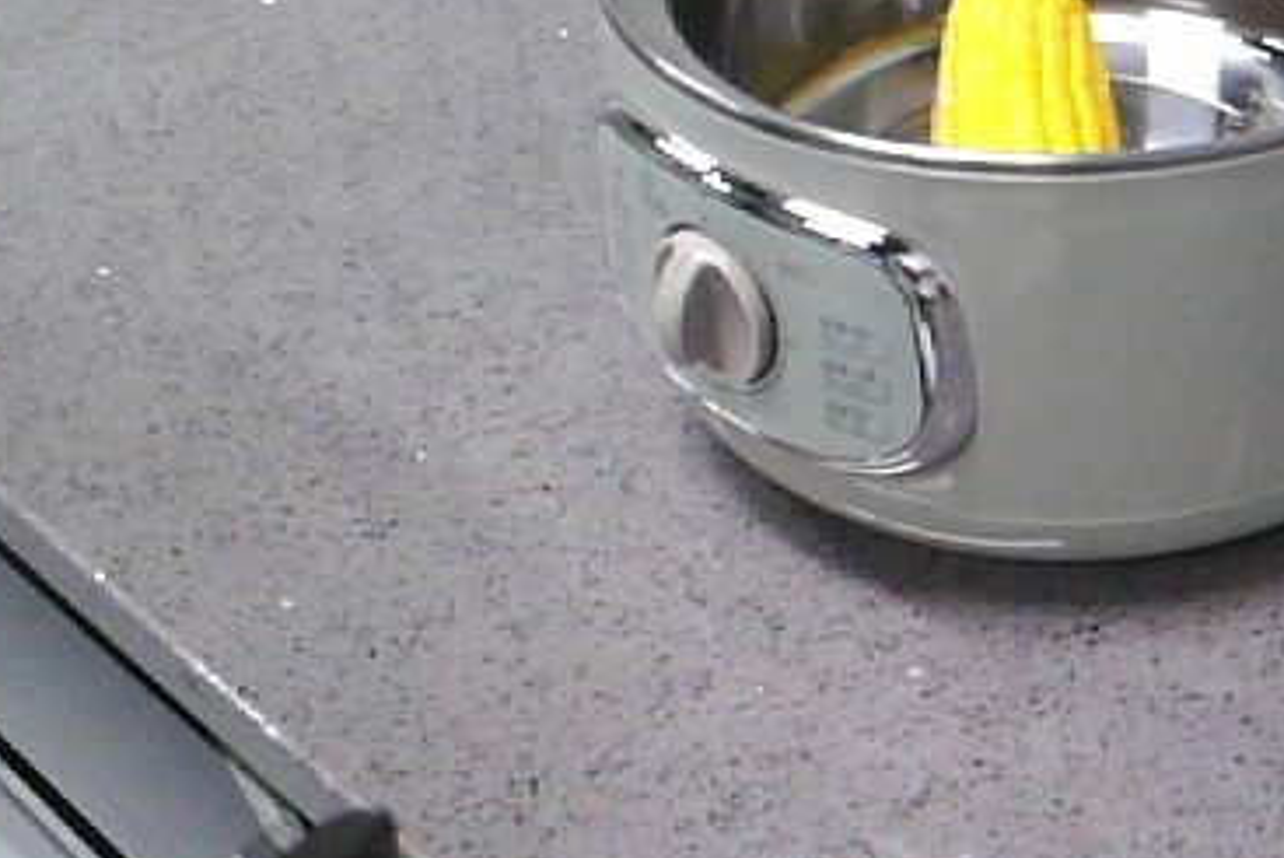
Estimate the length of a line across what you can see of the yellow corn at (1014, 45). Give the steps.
Physical size ≈ 4.1 cm
Edges: (942, 45), (1093, 45)
Size in the image = 1093 - 942 = 151 px
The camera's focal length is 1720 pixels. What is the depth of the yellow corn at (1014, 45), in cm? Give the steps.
Depth = focal length · physical size / size in the image = 1720 · 4.1 / 151 = 46.7 cm
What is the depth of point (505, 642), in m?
0.44
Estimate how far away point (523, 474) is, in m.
0.49
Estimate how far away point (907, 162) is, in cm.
35.5
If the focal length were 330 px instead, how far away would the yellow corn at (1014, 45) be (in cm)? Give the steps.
Depth = focal length · physical size / size in the image = 330 · 4.1 / 151 = 9.0 cm
